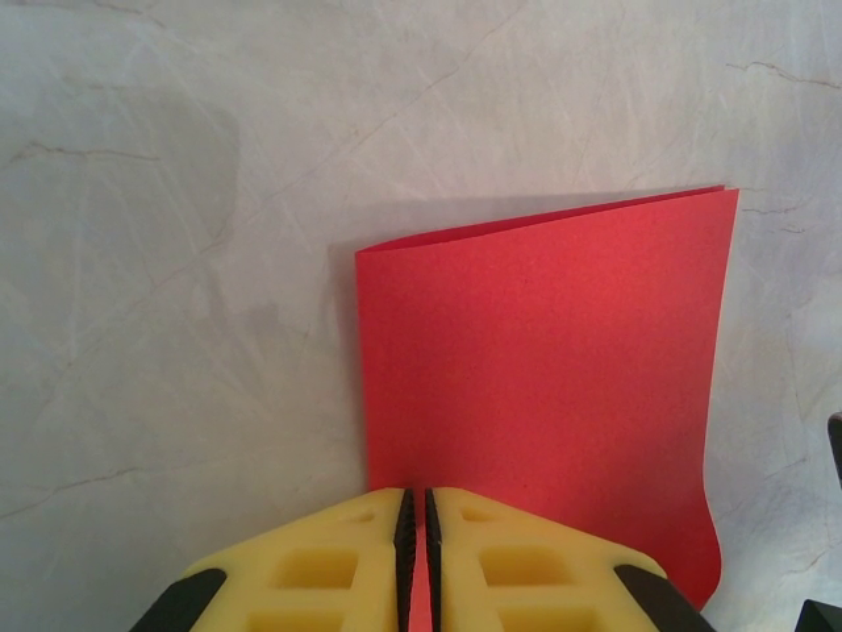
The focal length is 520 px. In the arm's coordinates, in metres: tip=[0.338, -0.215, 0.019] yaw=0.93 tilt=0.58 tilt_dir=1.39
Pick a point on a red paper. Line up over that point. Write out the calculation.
Red paper: at (540, 348)
Where the gripper would land: (413, 509)
Offset right in the picture ≈ 0.025 m
Offset up in the picture ≈ 0.029 m
Picture right, in the arm's axes = (cos(yaw), sin(yaw)) = (cos(0.93), sin(0.93)) = (0.598, 0.802)
Picture up, in the arm's axes = (-sin(yaw), cos(yaw)) = (-0.802, 0.598)
Move = offset right × picture right + offset up × picture up = 0.025 × (0.598, 0.802) + 0.029 × (-0.802, 0.598) = (-0.008, 0.037) m
New position = tip + move = (0.338, -0.215) + (-0.008, 0.037) = (0.330, -0.178) m
Length of the move = √((-0.008)² + 0.037²) = 0.038 m
Already lined up (within 0.02 m)? 0.038 ≥ 0.02, so no
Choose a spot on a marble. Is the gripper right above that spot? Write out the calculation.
Marble: at (203, 152)
Where the gripper would land: (413, 509)
Offset right in the picture ≈ -0.031 m
Offset up in the picture ≈ 0.062 m
Picture right, in the arm's axes = (cos(yaw), sin(yaw)) = (cos(0.93), sin(0.93)) = (0.598, 0.802)
Picture up, in the arm's axes = (-sin(yaw), cos(yaw)) = (-0.802, 0.598)
Move = offset right × picture right + offset up × picture up = -0.031 × (0.598, 0.802) + 0.062 × (-0.802, 0.598) = (-0.068, 0.012) m
New position = tip + move = (0.338, -0.215) + (-0.068, 0.012) = (0.270, -0.203) m
Length of the move = √((-0.068)² + 0.012²) = 0.069 m
Lined up (within 0.02 m)? 0.069 ≥ 0.02, so no
